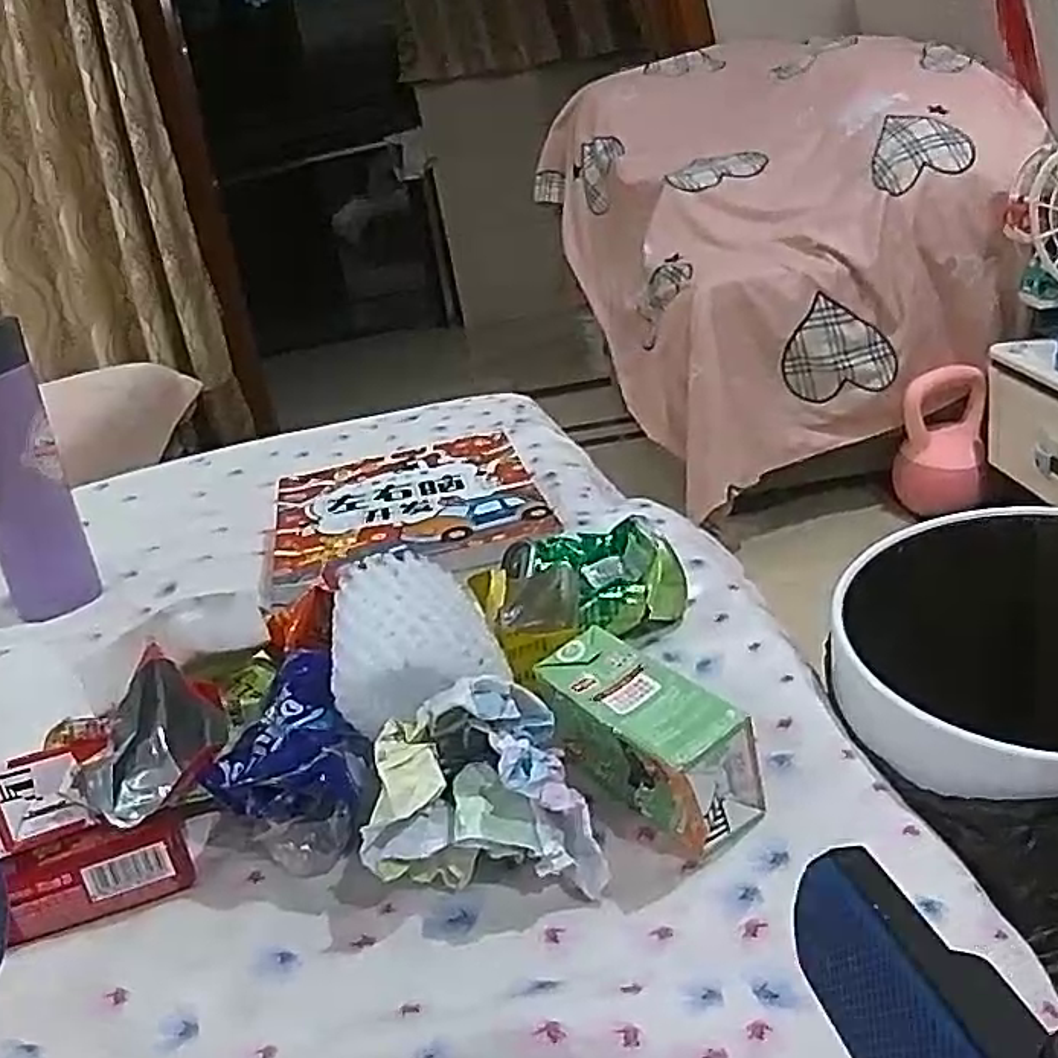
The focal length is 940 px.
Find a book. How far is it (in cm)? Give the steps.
Location: (410, 499)
Edges: (271, 532), (533, 478)
Size in the image = √((533 − 271)² + (532 − 478)²) = 268 px
Actual size ≈ 15.8 cm
Depth = focal length × actual size / size in the image = 940 × 15.8 / 268 = 55.4 cm
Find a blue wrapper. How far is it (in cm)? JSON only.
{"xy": [287, 750], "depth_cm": 32.5}
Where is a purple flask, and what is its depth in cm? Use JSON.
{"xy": [14, 477], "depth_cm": 54.2}
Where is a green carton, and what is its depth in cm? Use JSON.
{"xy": [645, 721], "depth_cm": 29.8}
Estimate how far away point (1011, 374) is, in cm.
119.8
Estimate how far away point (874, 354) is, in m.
1.360
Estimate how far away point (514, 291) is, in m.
3.555
